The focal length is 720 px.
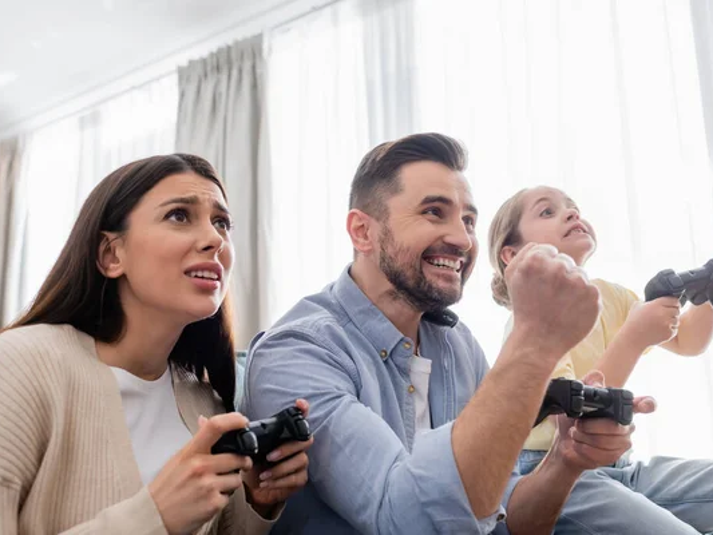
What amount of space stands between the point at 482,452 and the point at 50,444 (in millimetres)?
532

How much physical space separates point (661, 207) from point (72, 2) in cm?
275

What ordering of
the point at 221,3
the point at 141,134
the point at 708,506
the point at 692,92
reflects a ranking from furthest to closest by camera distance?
the point at 141,134 → the point at 221,3 → the point at 692,92 → the point at 708,506

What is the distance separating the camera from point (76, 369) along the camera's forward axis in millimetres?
974

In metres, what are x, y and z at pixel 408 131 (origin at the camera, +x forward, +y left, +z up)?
(3.01, -0.22, 0.56)

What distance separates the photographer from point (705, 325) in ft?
5.84

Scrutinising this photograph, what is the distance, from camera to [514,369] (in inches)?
32.2

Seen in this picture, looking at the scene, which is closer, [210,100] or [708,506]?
[708,506]

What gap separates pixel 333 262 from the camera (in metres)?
3.18

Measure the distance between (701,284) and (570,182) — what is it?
3.34 feet

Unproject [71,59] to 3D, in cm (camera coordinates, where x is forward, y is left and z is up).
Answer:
(399, 156, 114)

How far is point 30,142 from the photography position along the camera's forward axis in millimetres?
4827

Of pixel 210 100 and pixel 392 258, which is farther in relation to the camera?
pixel 210 100

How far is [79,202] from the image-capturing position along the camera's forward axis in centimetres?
446

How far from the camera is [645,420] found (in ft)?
7.49

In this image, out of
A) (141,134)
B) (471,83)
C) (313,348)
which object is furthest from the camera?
(141,134)

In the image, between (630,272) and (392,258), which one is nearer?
(392,258)

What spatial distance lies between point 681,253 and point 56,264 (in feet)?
6.18

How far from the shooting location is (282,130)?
11.4ft

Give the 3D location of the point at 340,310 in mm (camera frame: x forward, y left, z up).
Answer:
(1217, 27, -73)

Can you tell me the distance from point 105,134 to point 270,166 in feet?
4.88

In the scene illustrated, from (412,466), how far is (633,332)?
31.0 inches

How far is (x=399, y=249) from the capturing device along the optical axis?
122cm
